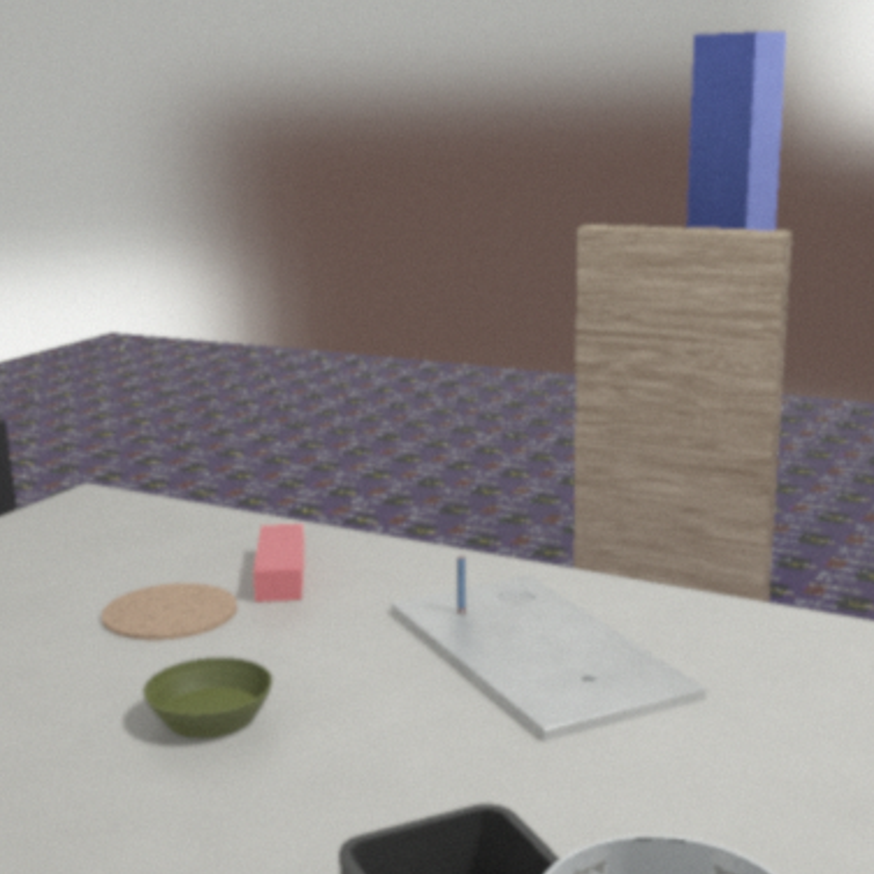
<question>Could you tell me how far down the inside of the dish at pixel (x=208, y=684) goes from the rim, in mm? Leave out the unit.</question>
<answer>17</answer>
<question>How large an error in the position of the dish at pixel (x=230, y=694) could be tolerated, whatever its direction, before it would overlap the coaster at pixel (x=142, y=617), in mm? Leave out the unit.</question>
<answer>89</answer>
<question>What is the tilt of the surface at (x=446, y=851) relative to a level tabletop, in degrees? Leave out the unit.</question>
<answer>90</answer>
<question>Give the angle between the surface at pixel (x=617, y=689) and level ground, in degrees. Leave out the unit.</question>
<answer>0</answer>
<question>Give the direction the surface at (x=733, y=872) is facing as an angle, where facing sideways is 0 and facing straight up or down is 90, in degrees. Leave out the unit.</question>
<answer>0</answer>
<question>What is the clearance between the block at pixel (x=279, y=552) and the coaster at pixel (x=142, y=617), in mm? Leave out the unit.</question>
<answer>14</answer>
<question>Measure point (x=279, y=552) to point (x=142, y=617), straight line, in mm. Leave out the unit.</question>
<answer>119</answer>
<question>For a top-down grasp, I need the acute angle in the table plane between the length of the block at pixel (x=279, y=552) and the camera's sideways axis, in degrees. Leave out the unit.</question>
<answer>86</answer>
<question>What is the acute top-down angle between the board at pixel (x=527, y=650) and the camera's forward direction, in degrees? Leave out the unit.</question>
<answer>26</answer>
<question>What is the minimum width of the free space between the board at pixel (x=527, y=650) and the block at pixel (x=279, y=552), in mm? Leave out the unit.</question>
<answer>72</answer>
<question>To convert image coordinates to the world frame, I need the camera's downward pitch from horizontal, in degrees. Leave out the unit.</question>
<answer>16</answer>
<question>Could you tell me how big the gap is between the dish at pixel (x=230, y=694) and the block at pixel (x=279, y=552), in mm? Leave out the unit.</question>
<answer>143</answer>
